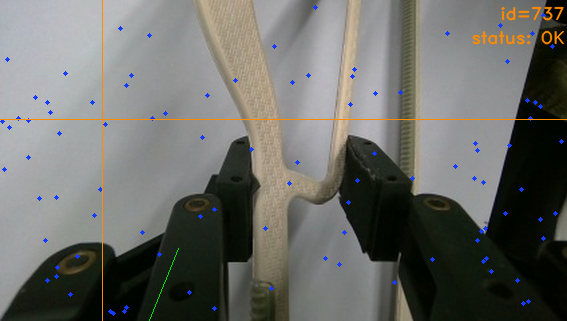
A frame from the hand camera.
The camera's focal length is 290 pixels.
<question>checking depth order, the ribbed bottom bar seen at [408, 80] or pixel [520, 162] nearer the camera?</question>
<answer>The ribbed bottom bar seen at [408, 80].</answer>
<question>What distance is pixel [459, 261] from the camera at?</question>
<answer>5.5 centimetres.</answer>
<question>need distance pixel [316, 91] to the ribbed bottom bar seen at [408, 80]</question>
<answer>5.2 centimetres.</answer>
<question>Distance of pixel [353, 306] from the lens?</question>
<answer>11.7 centimetres.</answer>
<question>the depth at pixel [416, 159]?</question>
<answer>13.4 centimetres.</answer>
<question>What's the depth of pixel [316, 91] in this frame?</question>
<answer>13.8 centimetres.</answer>
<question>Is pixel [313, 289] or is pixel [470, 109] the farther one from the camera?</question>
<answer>Pixel [470, 109].</answer>
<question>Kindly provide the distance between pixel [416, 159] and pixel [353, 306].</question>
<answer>7.1 centimetres.</answer>
